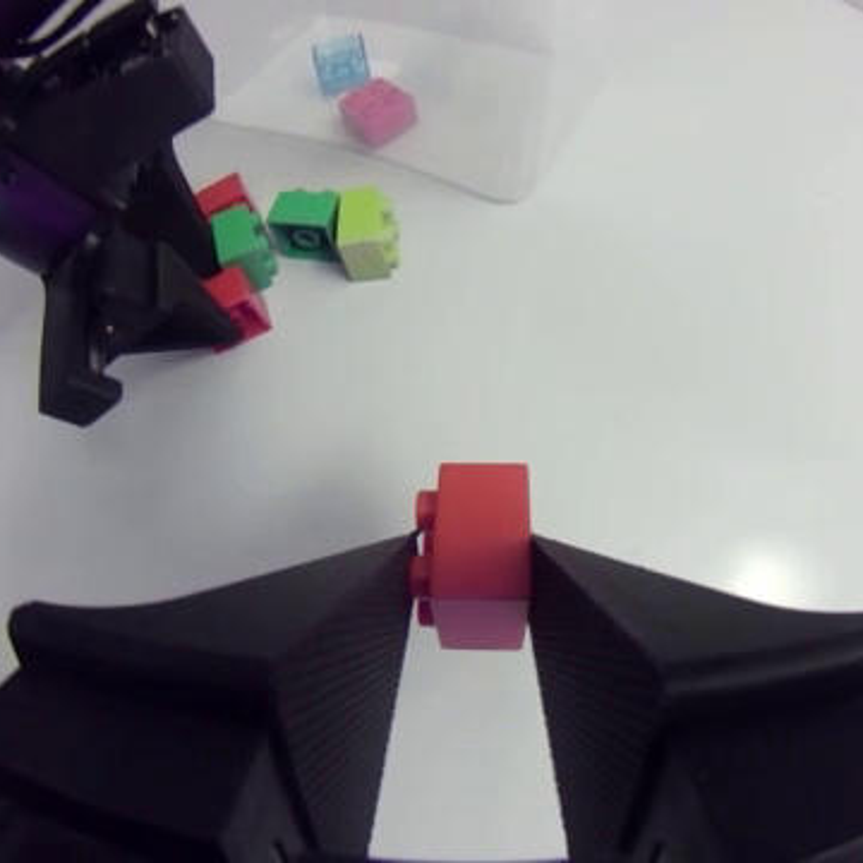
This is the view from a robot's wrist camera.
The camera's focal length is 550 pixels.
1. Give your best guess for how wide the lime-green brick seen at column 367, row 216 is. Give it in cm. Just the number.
2.7
